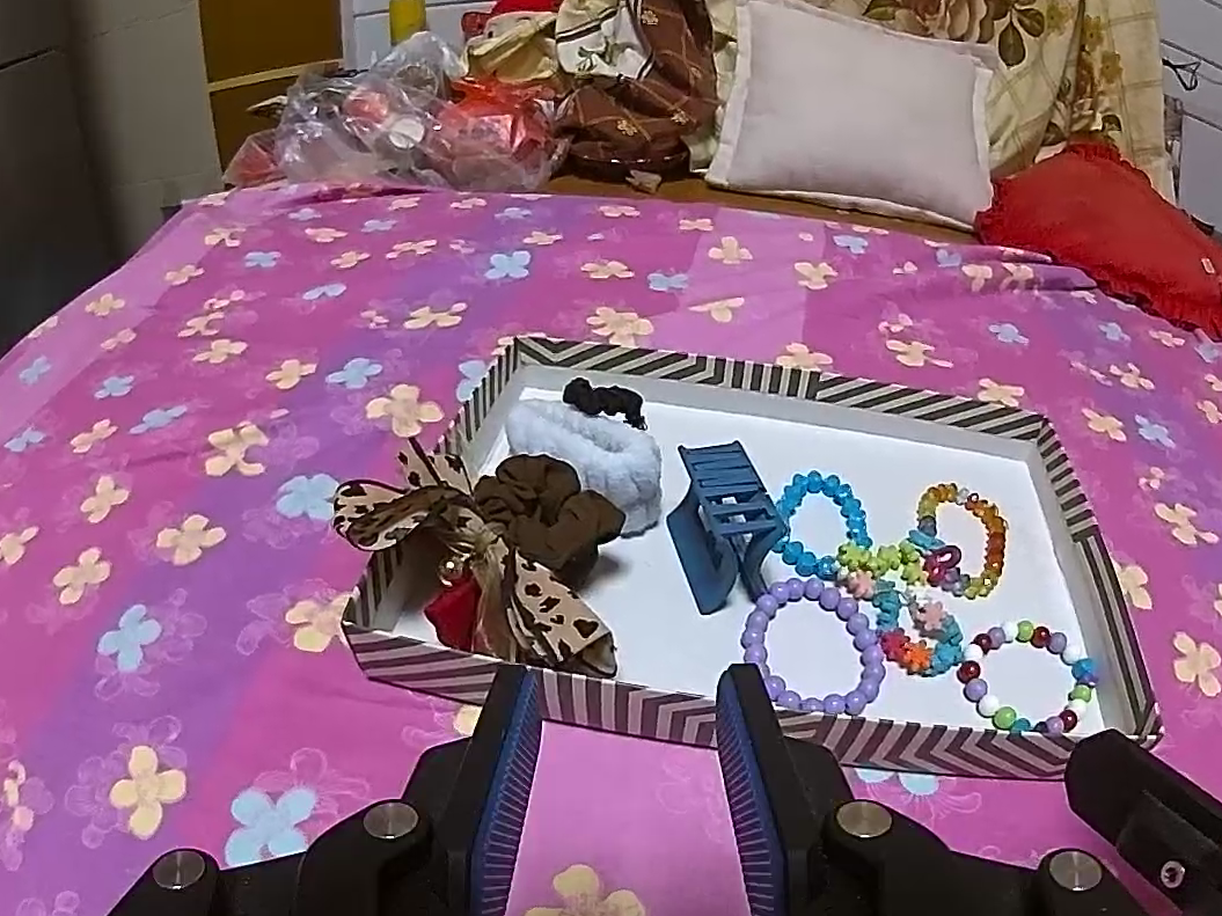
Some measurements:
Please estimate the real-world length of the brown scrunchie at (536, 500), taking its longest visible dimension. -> 2.3 inches
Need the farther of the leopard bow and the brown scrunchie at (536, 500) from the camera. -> the brown scrunchie
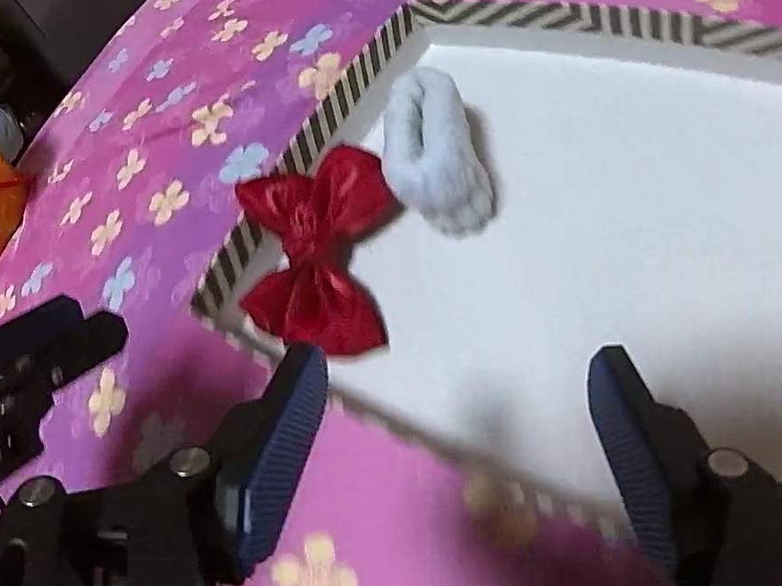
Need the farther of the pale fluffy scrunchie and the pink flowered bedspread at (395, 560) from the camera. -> the pale fluffy scrunchie
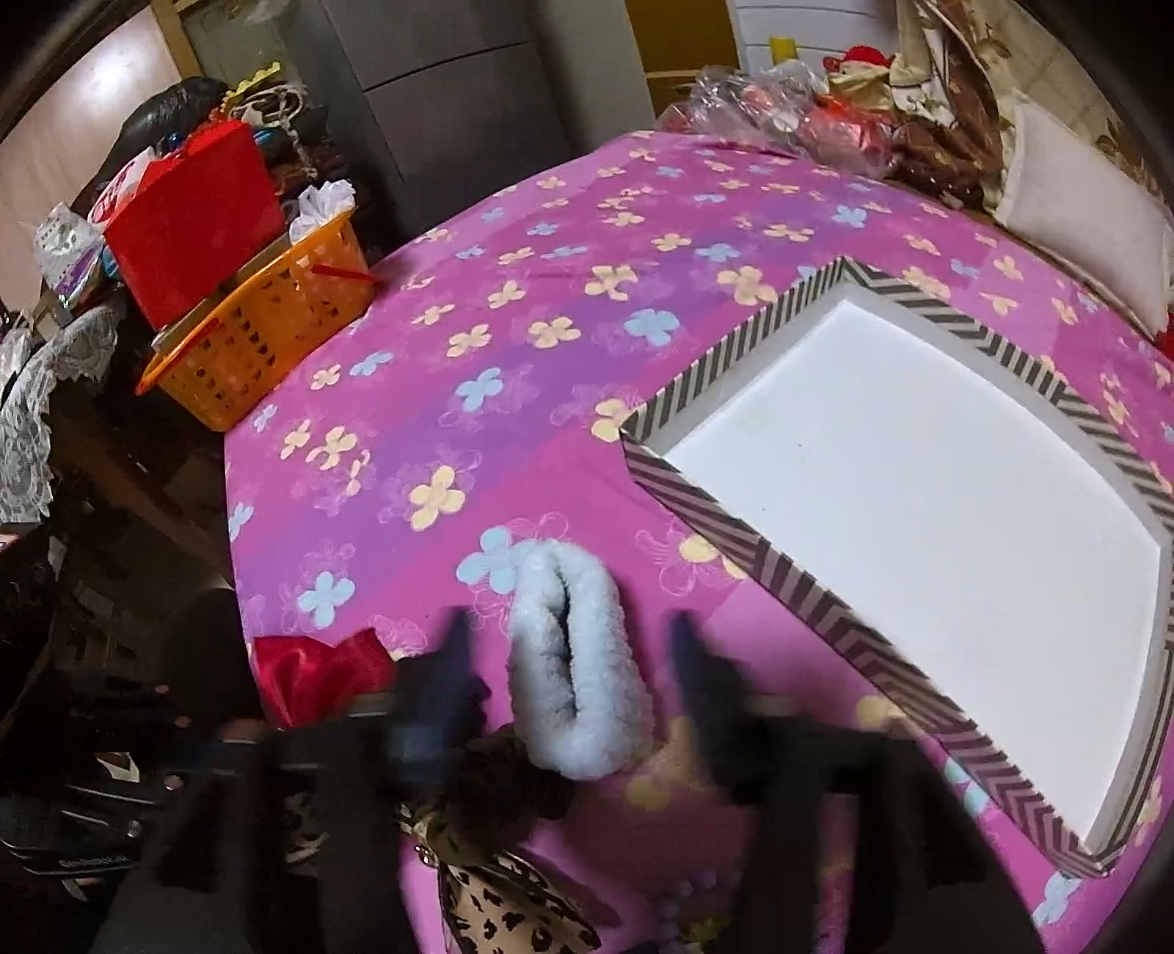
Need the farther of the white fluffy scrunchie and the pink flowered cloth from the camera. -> the pink flowered cloth
